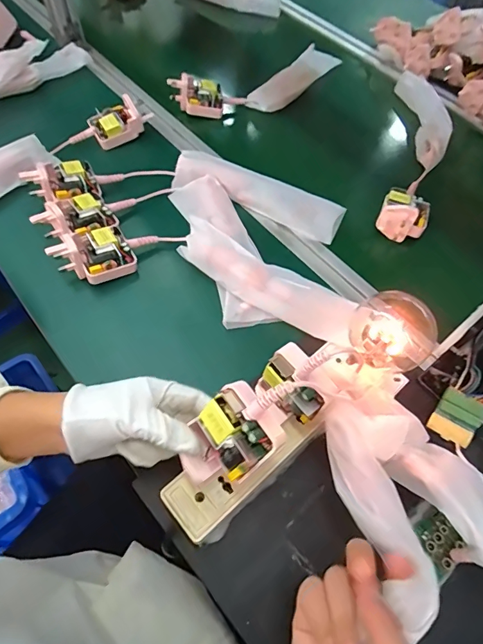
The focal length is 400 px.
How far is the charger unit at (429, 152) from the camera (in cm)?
60.4
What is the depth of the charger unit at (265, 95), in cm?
67.6
